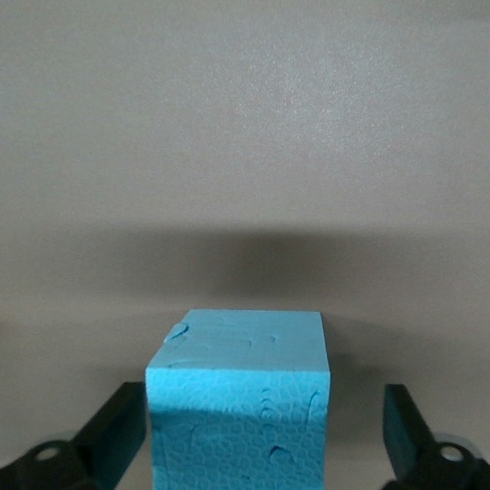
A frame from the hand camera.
Input: you're the gripper. is the block at [240, 394] less than 20 mm from your fingertips? True or false?
Output: False
